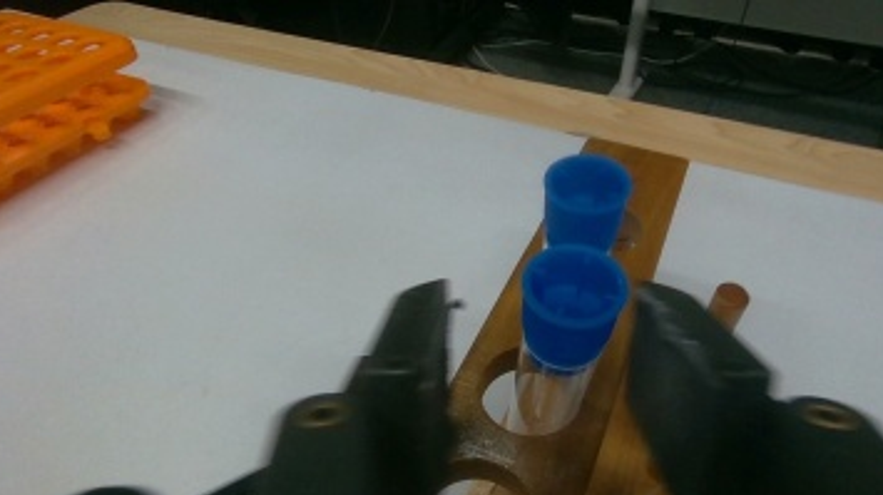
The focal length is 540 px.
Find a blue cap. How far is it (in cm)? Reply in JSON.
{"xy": [573, 282], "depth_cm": 7.6}
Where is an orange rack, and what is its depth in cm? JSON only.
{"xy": [46, 95], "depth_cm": 30.0}
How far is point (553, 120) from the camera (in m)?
0.395
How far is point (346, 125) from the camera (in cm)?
35.5
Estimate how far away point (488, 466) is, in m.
0.103
